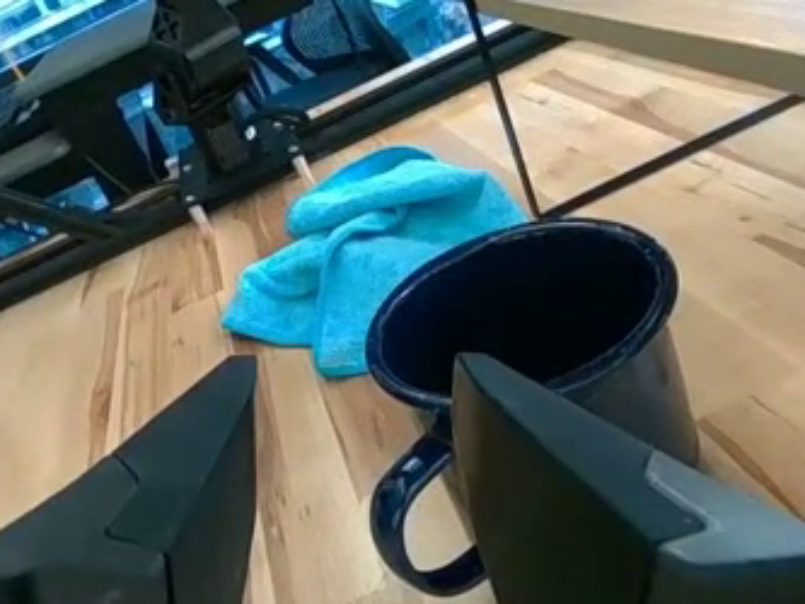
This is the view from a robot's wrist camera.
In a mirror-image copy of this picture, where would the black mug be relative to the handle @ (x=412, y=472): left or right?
Left.
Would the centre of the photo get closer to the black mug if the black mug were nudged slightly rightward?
No.
